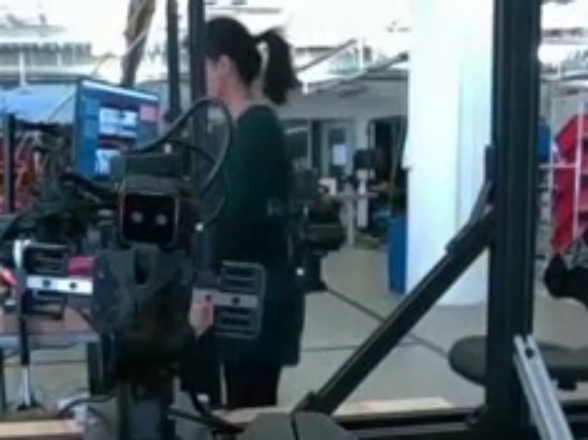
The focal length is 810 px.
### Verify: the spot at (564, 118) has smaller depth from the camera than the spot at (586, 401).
No.

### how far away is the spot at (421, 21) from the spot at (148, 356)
4.69 metres.

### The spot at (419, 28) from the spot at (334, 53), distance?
0.70 metres.

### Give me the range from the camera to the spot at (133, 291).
0.60 metres.

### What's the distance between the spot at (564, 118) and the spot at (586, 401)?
5.30 metres.

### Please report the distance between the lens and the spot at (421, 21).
5.15 metres.

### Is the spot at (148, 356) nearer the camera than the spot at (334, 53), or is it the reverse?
The spot at (148, 356).

